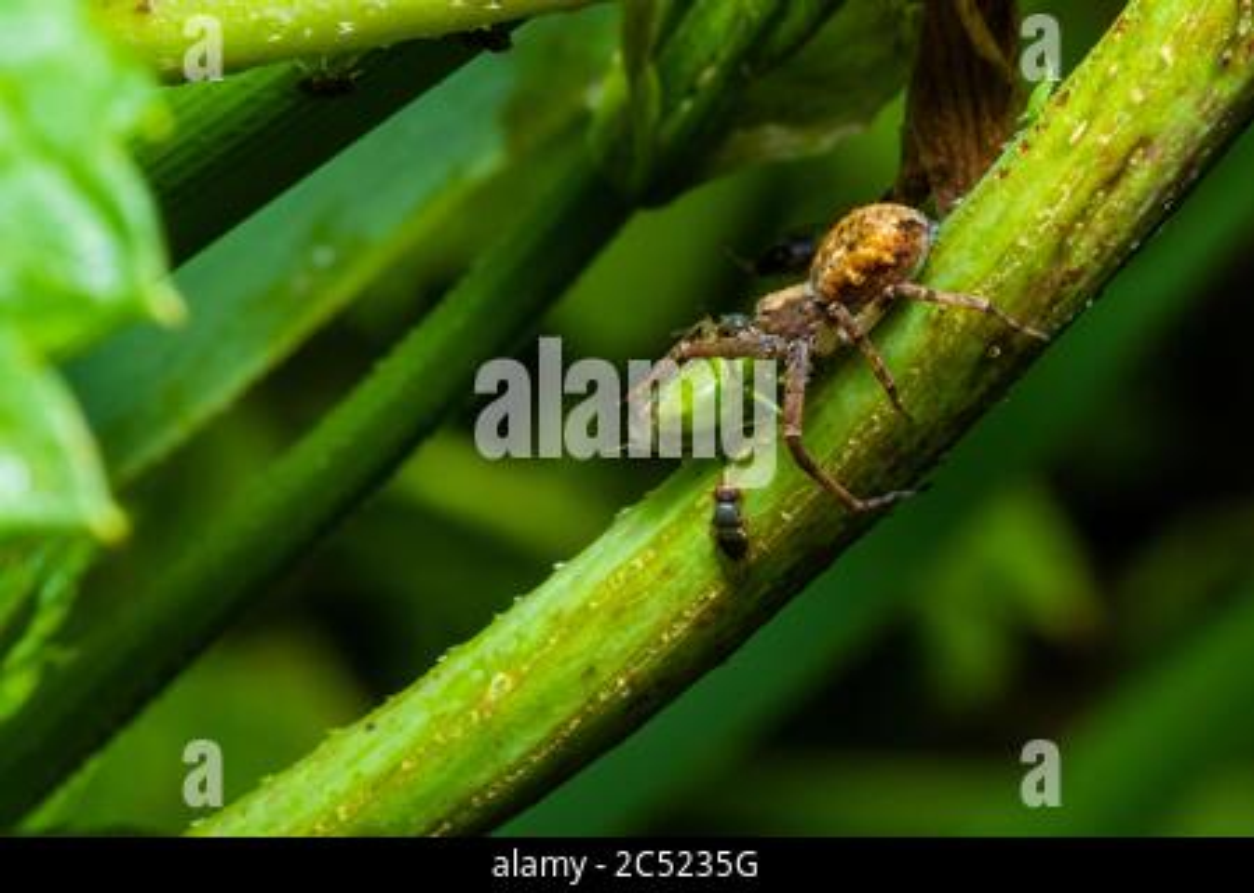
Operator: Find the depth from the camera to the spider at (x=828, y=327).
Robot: 10cm.
